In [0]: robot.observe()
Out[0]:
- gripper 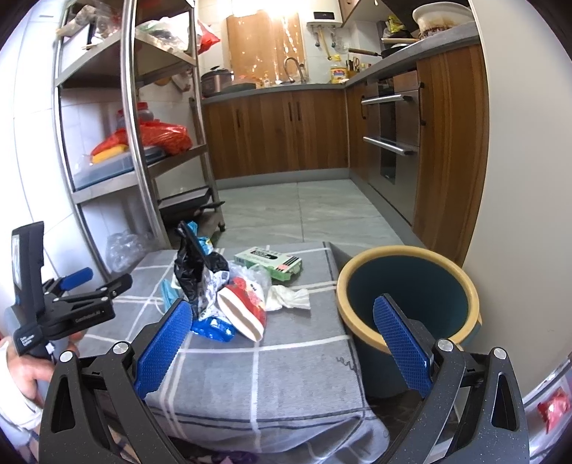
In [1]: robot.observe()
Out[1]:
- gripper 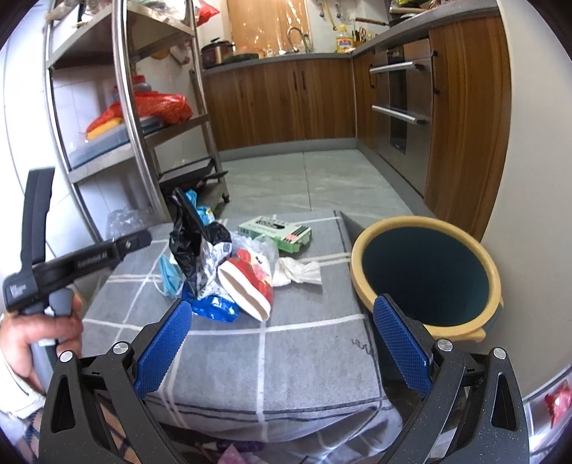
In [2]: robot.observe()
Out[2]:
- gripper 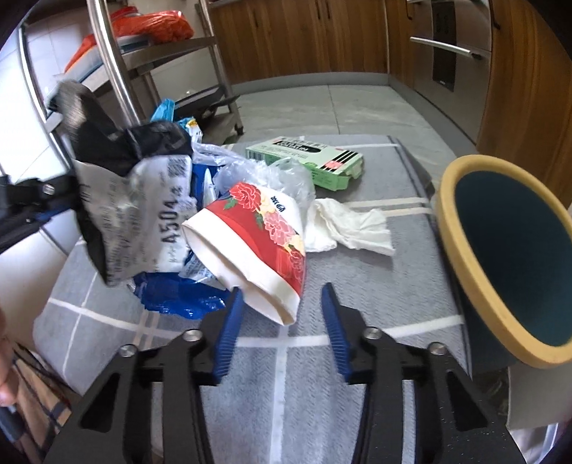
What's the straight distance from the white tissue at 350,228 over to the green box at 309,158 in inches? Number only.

3.7

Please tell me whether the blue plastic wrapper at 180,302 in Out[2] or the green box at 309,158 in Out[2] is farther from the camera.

green box

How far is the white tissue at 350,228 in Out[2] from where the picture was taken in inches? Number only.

7.4

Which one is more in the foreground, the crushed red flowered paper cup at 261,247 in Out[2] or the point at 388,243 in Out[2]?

crushed red flowered paper cup at 261,247 in Out[2]

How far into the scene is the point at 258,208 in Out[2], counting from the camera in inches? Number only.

5.3

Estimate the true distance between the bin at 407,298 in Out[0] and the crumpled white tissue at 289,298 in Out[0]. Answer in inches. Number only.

11.0

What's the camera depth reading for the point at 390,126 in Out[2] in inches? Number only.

31.6

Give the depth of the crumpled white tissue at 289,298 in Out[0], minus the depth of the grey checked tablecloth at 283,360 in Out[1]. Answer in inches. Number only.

5.4

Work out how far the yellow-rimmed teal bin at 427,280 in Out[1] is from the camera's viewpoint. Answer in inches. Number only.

16.3

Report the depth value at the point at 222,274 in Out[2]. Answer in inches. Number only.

5.1

